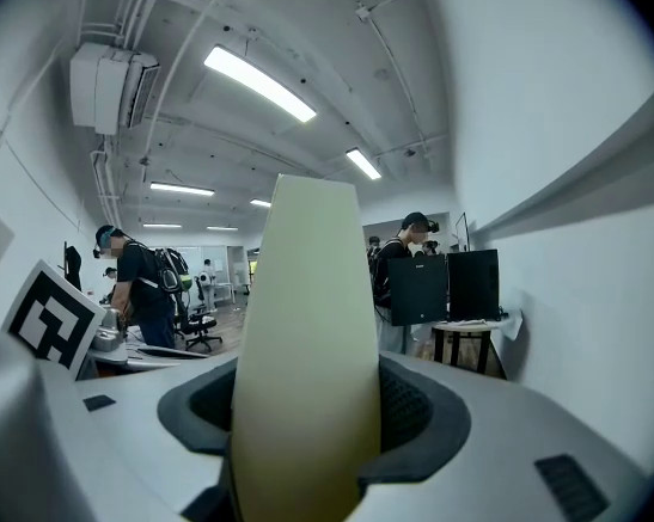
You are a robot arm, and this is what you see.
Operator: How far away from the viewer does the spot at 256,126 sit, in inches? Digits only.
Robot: 89.1
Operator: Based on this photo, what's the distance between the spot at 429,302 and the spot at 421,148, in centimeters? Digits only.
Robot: 314.6
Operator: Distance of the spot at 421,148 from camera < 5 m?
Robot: yep
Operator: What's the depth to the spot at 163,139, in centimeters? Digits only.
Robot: 196.6
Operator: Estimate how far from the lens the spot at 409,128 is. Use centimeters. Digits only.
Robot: 239.7
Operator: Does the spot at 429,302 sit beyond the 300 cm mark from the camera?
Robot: nope
